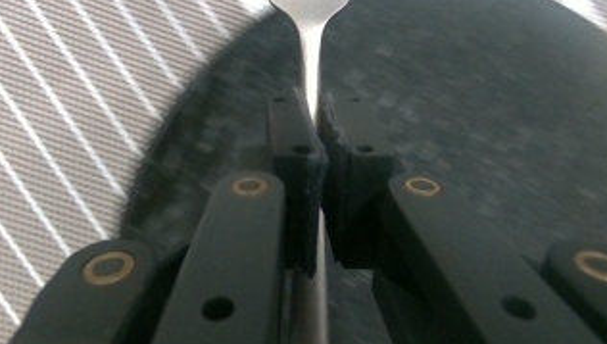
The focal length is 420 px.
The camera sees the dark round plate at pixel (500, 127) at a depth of 15.2 centimetres.
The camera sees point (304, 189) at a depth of 8.7 centimetres.
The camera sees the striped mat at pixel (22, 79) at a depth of 14.1 centimetres.
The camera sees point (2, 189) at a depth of 13.8 centimetres.
